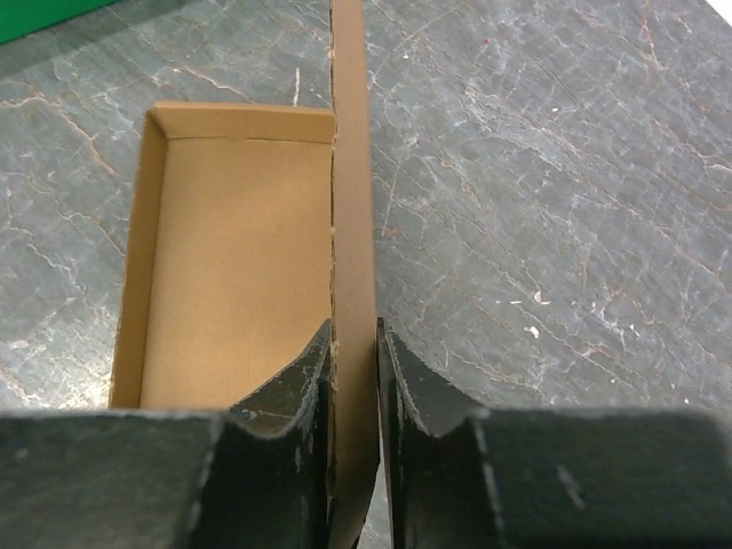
From the camera, how far is pixel 317,203, in mm?
Answer:
approx. 300 mm
In this picture, how far from the camera is pixel 610,87, in mm?
Answer:
approx. 369 mm
Pixel 455,480 and pixel 639,381: how much farther off is the second one, in mm?
Answer:
approx. 259 mm
Estimate the true distance between pixel 639,381 and pixel 421,198. Measure in mm.
Answer:
approx. 197 mm
Distance from camera to pixel 33,87: does it exceed 200 mm? Reply YES or NO.
Answer:
YES
Need depth of pixel 421,198 from the camera. Measure in mm.
Answer:
approx. 318 mm
Estimate how far from the lens pixel 169,135 is. Measure in mm.
Answer:
approx. 297 mm
Now find how far pixel 33,87 is from pixel 169,135. Measure in mm.
Answer:
approx. 101 mm
